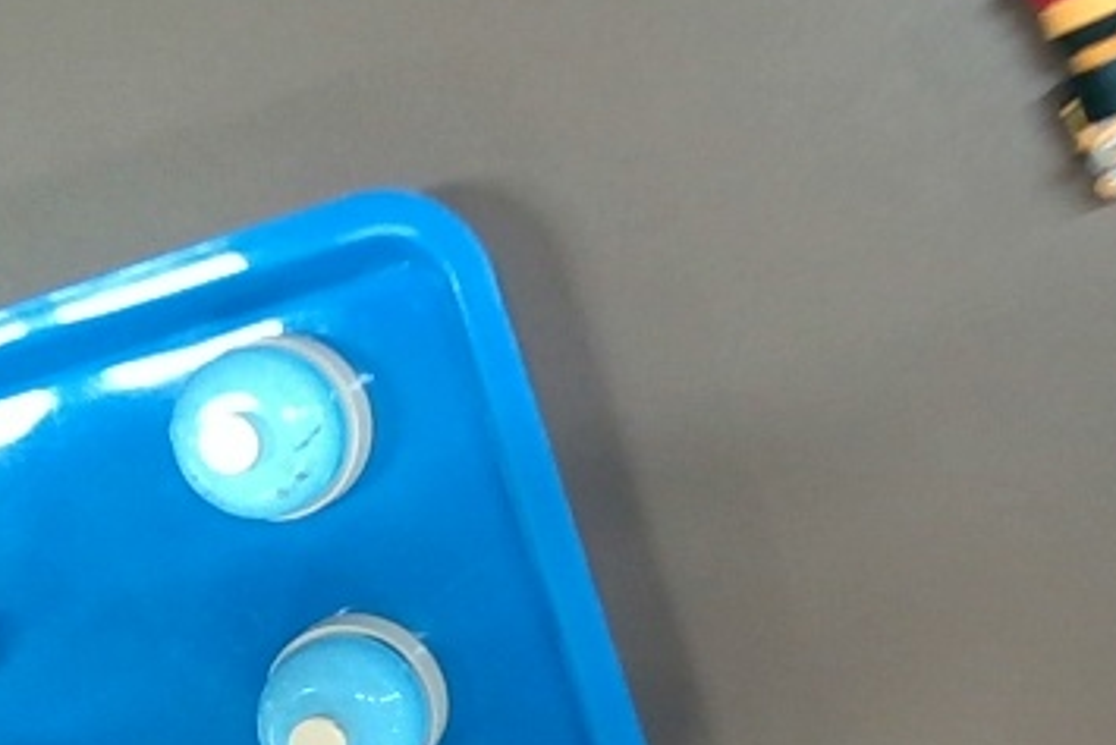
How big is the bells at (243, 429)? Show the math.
Actual span ≈ 6.3 cm
Edge pixels: (171, 429), (372, 429)
Apparent span = 372 - 171 = 201 px
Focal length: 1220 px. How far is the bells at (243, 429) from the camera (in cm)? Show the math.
Depth = focal length × actual span / apparent span = 1220 × 6.3 / 201 = 38.2 cm
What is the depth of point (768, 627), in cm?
42.8
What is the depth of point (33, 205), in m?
0.43
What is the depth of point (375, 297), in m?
0.42
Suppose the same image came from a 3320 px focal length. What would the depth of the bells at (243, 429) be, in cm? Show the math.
Depth = focal length × actual span / apparent span = 3320 × 6.3 / 201 = 104.1 cm
